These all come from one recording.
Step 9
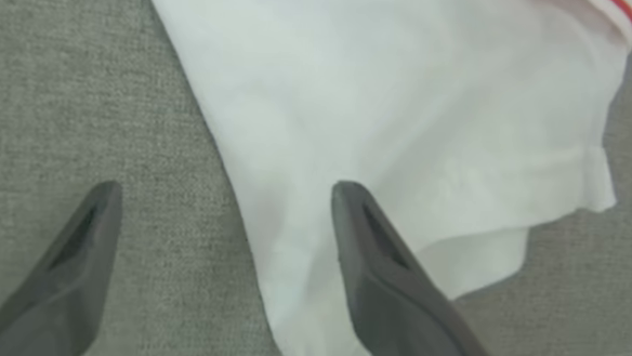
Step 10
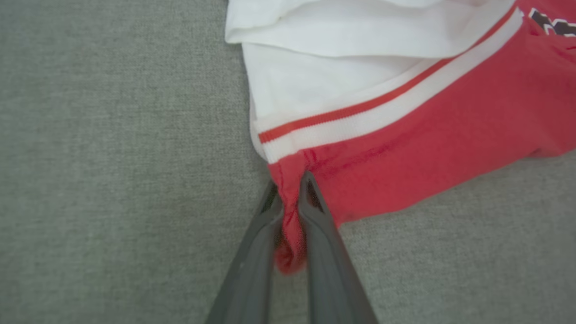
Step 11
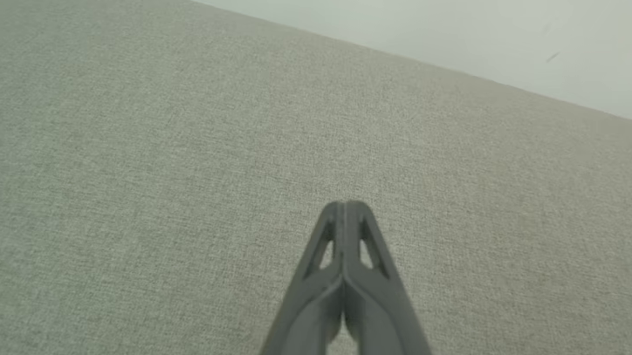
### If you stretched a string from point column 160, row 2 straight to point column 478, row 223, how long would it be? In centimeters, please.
36 cm

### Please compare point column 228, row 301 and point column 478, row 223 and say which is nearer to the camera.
Point column 228, row 301

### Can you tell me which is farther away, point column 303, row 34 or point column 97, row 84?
Point column 303, row 34

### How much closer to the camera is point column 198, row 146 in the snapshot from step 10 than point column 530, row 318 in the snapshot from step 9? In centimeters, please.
8 cm

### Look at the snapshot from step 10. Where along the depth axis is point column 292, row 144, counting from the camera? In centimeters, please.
9 cm

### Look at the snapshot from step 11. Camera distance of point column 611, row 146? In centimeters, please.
38 cm

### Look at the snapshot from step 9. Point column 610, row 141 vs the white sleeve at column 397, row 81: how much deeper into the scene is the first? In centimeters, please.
4 cm

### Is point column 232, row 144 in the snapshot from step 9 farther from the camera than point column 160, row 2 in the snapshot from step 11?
No

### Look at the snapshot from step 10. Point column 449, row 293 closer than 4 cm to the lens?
No

